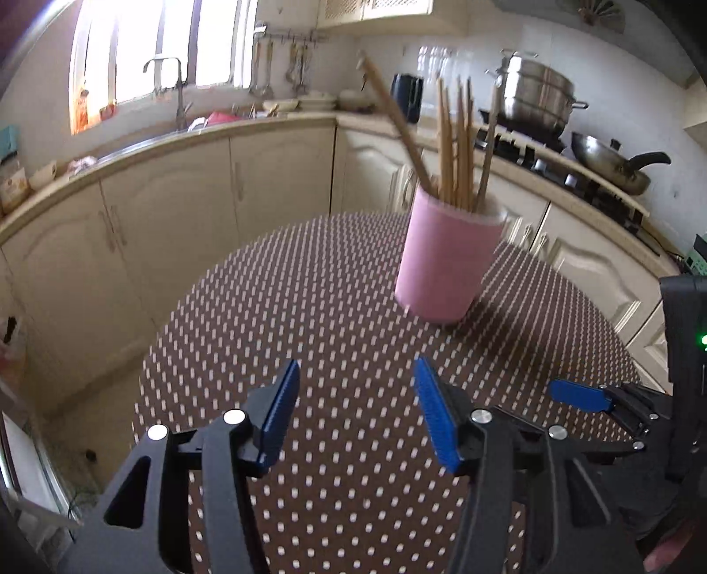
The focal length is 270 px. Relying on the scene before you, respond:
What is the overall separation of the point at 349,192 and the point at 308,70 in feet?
2.984

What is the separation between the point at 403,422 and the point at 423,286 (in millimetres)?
119

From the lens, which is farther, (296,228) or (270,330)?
(296,228)

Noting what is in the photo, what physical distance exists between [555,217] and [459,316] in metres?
0.531

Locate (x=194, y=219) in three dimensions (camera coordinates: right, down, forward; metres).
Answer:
(-0.533, -0.249, 0.759)

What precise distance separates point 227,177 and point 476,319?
2.781 feet

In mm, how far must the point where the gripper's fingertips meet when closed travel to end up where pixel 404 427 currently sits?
82

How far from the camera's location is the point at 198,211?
29.73 inches

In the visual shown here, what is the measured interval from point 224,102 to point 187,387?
1411 millimetres

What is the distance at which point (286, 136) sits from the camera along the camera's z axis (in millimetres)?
823

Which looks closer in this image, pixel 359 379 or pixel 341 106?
pixel 359 379

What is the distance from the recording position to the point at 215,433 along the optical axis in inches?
2.49

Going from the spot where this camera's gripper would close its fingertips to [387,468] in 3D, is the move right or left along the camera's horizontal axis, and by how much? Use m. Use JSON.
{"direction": "right", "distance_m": 0.021}

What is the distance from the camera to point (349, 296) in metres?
0.267

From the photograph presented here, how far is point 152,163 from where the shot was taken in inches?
21.60

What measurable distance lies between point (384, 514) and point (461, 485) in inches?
2.22

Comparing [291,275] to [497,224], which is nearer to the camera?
[497,224]

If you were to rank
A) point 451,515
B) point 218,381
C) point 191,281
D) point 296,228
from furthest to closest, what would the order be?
point 191,281, point 296,228, point 218,381, point 451,515

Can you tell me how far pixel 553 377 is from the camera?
0.689ft

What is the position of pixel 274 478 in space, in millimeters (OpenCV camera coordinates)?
(-51, 116, 138)

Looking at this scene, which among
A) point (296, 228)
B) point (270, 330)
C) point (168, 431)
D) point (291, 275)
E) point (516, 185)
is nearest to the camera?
point (168, 431)

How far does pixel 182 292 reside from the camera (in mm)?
863

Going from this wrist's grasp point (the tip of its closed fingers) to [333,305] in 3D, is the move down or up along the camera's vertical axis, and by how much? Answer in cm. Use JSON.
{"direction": "up", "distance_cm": 2.5}

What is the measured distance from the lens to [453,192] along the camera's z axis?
0.755 ft

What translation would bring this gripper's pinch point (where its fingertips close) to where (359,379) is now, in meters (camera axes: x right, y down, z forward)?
(0.003, 0.030, 0.071)

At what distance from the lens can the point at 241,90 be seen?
1002 millimetres

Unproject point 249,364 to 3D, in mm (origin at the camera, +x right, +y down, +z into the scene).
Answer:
(-85, 55, 200)
